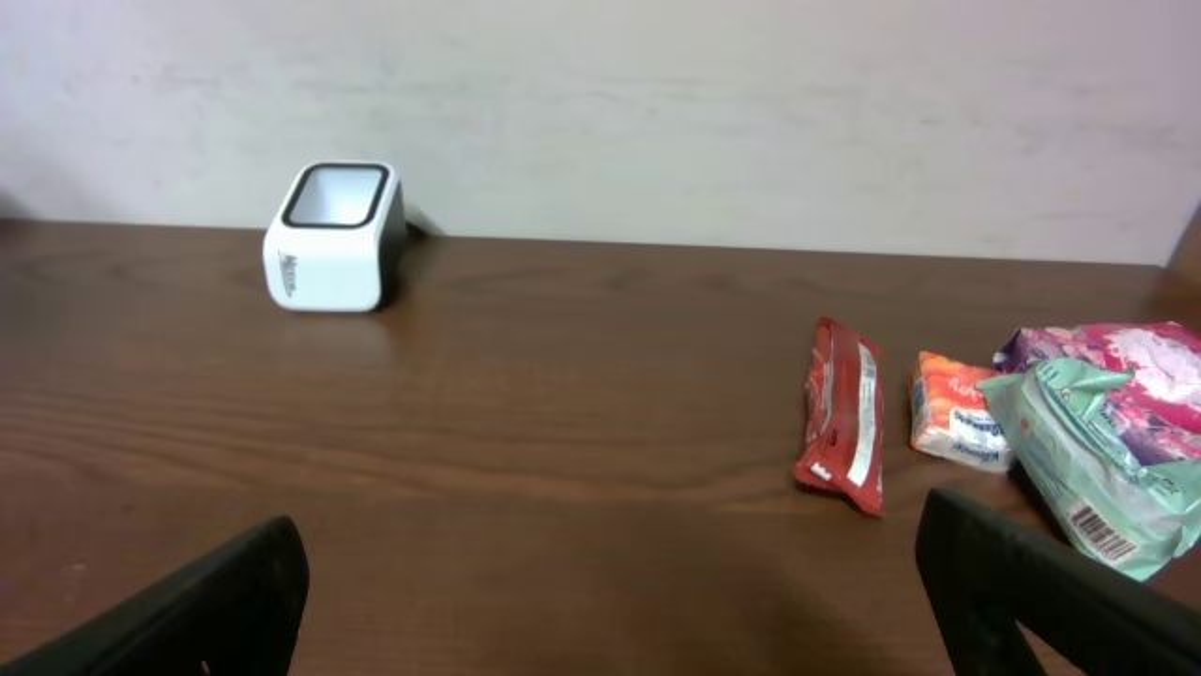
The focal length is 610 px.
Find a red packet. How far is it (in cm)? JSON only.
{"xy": [845, 414], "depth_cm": 35.3}
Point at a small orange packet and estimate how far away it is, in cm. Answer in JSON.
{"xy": [961, 408], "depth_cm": 35.7}
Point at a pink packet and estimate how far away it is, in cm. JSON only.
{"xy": [1108, 352], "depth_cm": 35.7}
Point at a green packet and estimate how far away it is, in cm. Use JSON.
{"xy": [1079, 460], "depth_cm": 28.8}
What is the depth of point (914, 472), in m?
0.348
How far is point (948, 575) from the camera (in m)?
0.083
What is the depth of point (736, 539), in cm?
30.4
